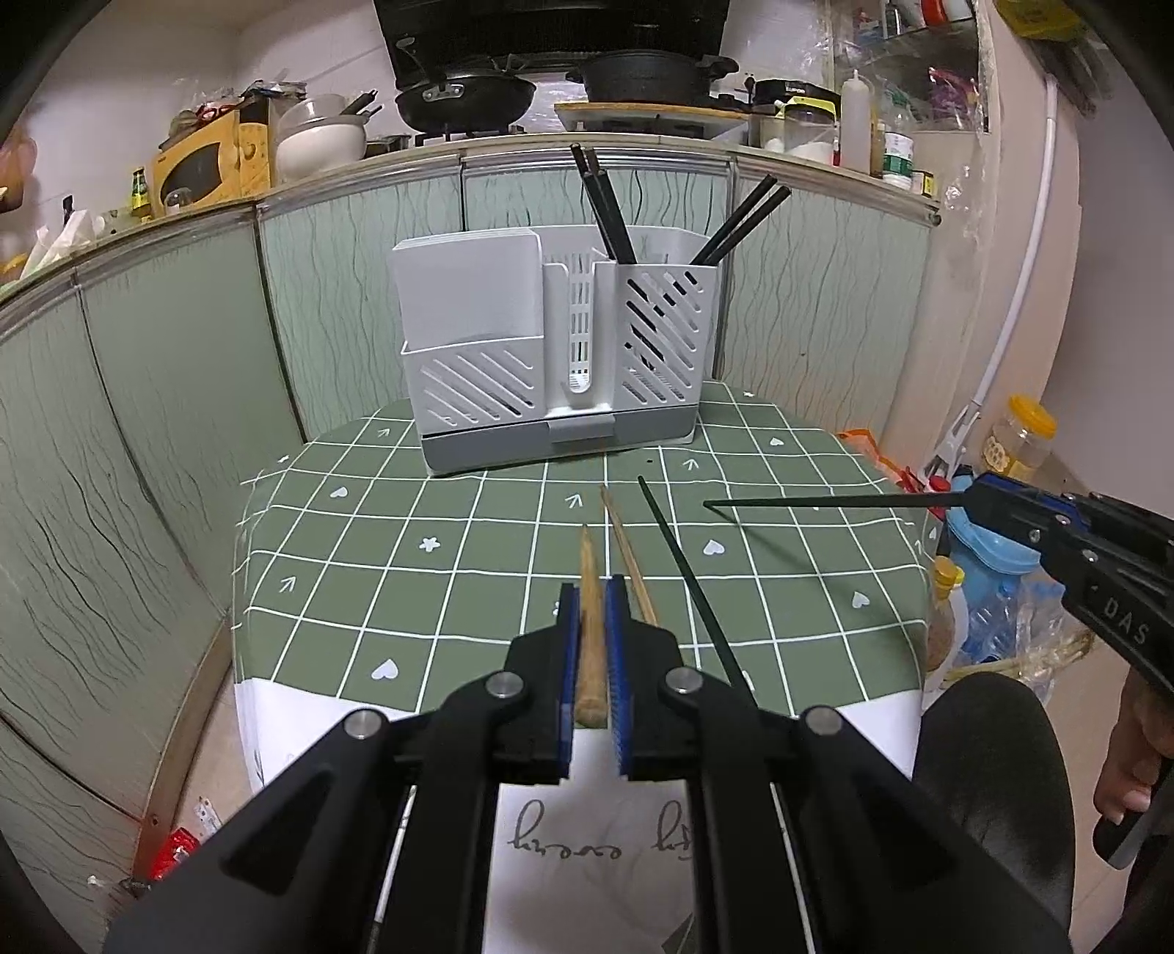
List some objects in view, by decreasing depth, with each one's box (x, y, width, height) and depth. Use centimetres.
1. plastic jar with yellow lid: [925, 556, 40, 117], 42.1 cm
2. white plastic utensil holder: [402, 226, 316, 210], 32.6 cm

